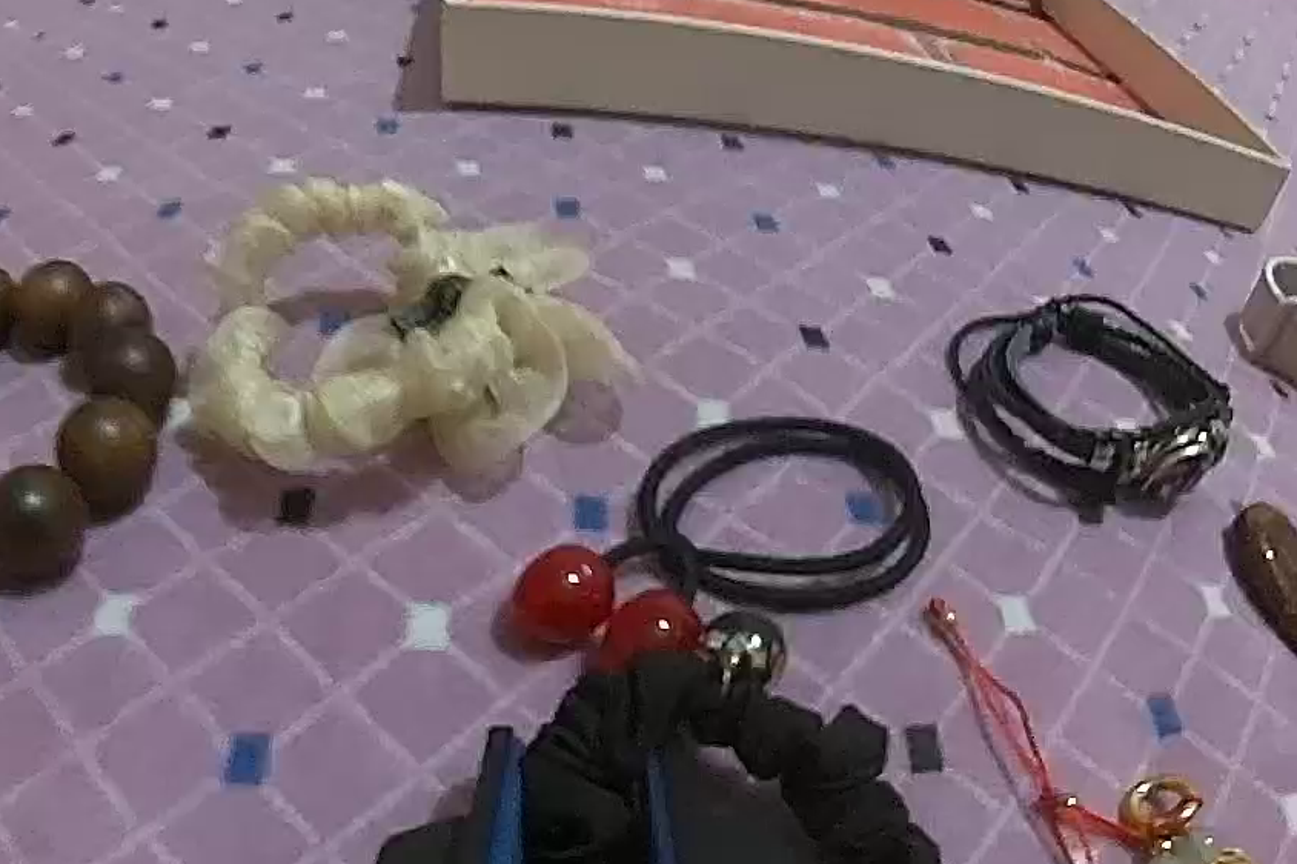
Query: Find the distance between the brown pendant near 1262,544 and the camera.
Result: approx. 171 millimeters
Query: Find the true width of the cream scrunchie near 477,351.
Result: approx. 75 millimeters
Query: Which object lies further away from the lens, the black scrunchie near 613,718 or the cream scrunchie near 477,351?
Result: the cream scrunchie
